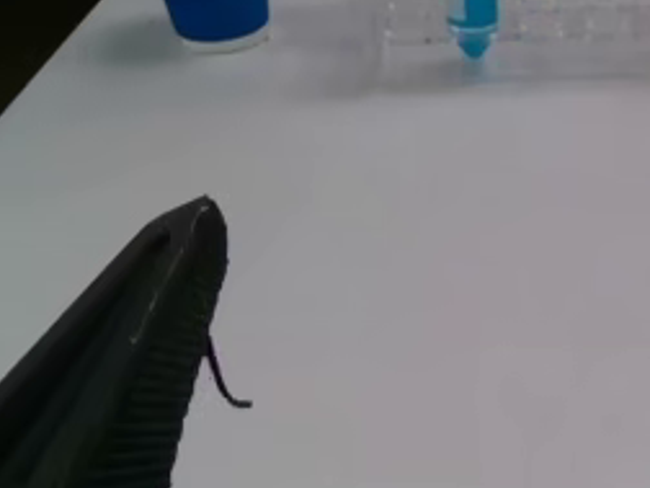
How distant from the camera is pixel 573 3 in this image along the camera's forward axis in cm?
43.2

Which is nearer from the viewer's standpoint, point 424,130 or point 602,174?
point 602,174

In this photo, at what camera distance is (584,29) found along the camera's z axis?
44.0cm

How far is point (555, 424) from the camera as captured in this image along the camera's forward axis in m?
0.275

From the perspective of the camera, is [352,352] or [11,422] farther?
[352,352]

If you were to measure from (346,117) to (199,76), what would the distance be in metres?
0.105

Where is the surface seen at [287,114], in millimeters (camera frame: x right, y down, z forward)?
(-18, -69, 461)

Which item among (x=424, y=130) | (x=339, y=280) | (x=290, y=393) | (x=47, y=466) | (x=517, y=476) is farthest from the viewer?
(x=424, y=130)

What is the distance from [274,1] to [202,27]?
0.085m

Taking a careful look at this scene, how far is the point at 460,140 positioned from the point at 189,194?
0.441ft

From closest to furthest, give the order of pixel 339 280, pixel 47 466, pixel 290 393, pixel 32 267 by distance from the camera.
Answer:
pixel 47 466, pixel 290 393, pixel 339 280, pixel 32 267

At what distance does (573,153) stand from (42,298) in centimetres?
24.7

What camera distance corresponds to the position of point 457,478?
0.266 meters

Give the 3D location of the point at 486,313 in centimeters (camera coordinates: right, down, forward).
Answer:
(6.4, 2.7, 32.1)

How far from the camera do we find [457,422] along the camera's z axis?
0.927 ft

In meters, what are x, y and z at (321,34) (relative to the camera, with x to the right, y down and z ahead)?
(0.000, -0.131, 0.533)

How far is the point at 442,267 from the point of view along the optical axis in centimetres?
34.5

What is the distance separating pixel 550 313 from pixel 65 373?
25.2 cm

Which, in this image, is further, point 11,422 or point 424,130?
point 424,130

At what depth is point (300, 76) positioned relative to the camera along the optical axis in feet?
1.615

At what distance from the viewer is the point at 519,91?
448mm

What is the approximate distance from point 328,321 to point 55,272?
0.416ft

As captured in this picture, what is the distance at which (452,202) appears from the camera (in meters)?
0.380
